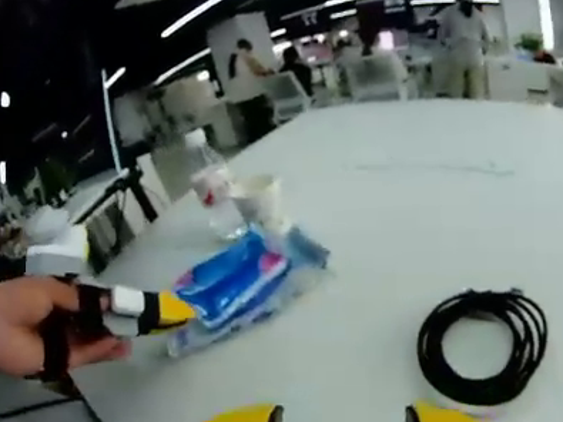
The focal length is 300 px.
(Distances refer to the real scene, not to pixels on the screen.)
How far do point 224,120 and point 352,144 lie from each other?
147.65 inches

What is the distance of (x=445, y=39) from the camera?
202.1 cm

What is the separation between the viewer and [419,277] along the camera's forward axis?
280 mm

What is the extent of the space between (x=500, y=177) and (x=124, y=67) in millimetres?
5646

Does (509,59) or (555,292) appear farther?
(509,59)

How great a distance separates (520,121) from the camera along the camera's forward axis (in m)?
0.584

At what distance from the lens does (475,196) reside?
36.8 centimetres

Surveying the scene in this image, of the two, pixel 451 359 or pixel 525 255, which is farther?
pixel 525 255

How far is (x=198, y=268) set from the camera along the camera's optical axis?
377 millimetres

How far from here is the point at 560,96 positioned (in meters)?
1.958

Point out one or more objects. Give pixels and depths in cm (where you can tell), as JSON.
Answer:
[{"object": "cable", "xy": [483, 347]}, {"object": "tissue pack", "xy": [231, 288], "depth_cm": 34.2}]

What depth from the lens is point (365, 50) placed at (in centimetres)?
244.8

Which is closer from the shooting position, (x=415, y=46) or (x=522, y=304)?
(x=522, y=304)

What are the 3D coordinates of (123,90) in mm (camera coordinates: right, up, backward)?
(-2806, 2174, -4455)

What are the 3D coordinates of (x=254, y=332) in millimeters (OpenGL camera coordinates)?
(-31, -124, -294)

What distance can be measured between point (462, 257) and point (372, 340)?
0.141 m

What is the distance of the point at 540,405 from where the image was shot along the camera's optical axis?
12.1cm

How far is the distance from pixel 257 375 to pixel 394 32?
3.359 m
